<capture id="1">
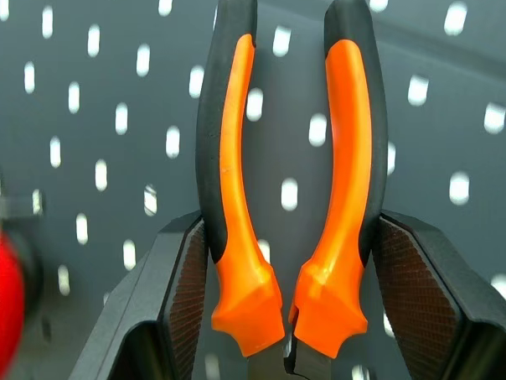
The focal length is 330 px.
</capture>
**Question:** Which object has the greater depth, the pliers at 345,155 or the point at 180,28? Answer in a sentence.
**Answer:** The point at 180,28 sits farther back.

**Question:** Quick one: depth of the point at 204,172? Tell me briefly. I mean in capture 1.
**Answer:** 8.7 centimetres from the camera.

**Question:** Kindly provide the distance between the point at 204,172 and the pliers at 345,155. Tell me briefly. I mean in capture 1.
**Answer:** Somewhere around 3.9 centimetres.

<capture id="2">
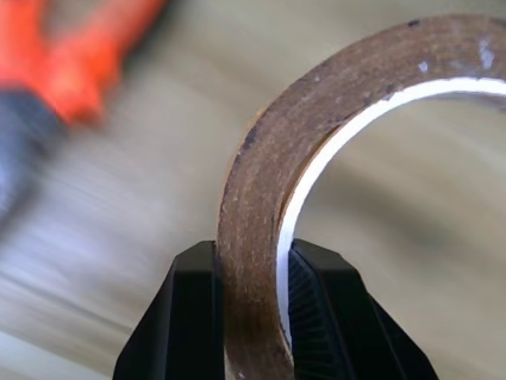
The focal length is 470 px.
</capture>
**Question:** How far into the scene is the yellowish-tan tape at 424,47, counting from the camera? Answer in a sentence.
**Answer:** The depth is 10.5 centimetres.

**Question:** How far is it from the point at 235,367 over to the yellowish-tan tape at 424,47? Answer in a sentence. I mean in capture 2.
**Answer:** That's roughly 7.7 centimetres.

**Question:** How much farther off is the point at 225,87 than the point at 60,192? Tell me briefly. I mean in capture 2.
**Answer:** Something like 2.9 centimetres.

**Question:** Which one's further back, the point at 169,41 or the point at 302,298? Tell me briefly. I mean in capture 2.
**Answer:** The point at 169,41.

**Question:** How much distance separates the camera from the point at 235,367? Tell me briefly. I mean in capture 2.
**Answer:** 9.1 centimetres, roughly.

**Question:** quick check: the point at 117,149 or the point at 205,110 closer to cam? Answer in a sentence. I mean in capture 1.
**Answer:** The point at 205,110 is closer to the camera.

